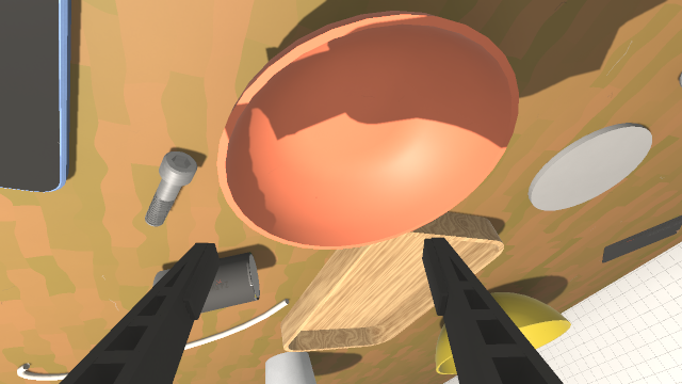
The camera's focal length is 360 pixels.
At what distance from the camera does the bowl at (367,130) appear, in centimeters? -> 18.8 cm
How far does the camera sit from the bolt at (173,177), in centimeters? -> 16.7 cm
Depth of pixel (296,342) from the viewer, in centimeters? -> 37.0 cm
